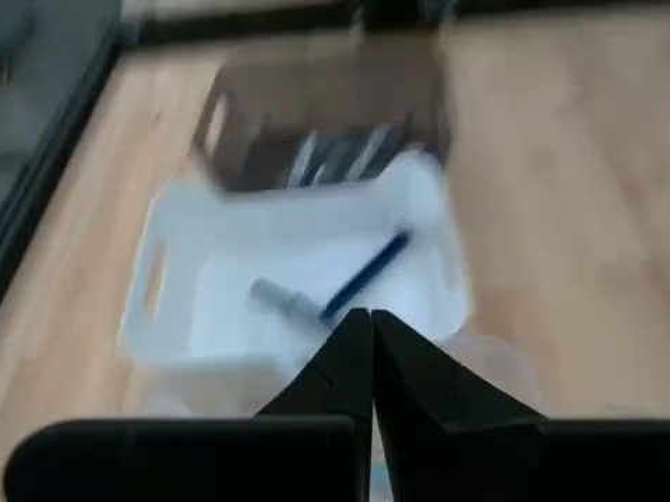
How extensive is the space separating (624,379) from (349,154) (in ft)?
0.925

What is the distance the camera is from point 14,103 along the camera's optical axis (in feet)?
7.051

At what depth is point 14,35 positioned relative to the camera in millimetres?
2479

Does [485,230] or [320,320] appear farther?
[485,230]

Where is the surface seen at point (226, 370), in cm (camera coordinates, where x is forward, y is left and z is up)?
(25.9, 6.3, -6.9)

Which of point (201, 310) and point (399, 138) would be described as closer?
point (201, 310)

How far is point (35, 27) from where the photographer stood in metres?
2.577

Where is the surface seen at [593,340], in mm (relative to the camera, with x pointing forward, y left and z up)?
(303, -174, -61)

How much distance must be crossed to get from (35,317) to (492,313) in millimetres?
357

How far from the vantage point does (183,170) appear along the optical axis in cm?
44.4

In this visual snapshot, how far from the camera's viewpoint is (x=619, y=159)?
394mm

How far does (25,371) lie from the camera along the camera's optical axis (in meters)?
0.333

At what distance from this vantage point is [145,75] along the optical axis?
1.800 feet

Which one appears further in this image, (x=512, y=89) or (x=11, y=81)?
(x=11, y=81)

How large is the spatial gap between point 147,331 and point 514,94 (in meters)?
0.407

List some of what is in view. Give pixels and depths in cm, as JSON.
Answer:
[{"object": "black razor", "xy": [365, 275], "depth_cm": 34.1}]

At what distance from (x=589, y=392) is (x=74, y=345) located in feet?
1.204

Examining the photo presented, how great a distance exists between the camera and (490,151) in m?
0.414
